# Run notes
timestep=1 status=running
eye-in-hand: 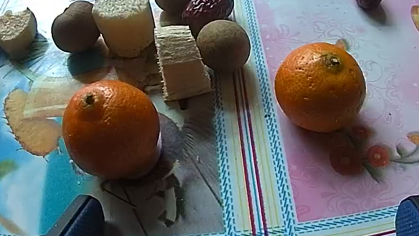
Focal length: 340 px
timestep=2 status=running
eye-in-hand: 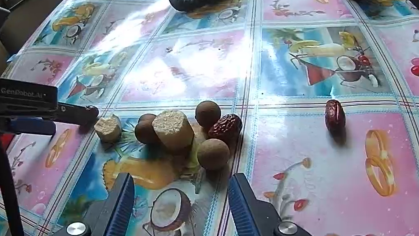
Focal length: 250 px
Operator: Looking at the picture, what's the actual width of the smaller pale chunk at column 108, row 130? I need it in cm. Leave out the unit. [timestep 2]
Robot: 2.5
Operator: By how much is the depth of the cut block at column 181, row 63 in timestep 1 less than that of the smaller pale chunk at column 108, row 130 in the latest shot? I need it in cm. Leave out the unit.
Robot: 11.1
